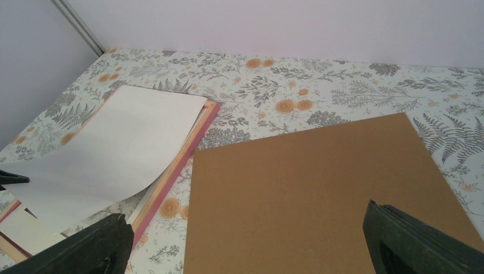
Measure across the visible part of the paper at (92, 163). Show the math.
Actual size ≈ 38.2 cm
Edge pixels: (27, 205), (197, 96)
Size in pixels = √((197 − 27)² + (205 − 96)²) = 202 px
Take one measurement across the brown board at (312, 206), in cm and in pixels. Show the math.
Actual size ≈ 40.4 cm
Edge pixels: (187, 229), (446, 182)
Size in pixels = √((446 − 187)² + (229 − 182)²) = 263 px
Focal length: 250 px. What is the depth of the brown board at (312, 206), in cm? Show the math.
Distance = focal length × actual size ÷ size in pixels = 250 × 40.4 ÷ 263 = 38.4 cm
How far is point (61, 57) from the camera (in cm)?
81.8
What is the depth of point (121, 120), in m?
0.629
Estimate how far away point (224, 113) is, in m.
0.554
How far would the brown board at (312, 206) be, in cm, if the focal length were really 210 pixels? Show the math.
Distance = focal length × actual size ÷ size in pixels = 210 × 40.4 ÷ 263 = 32.3 cm
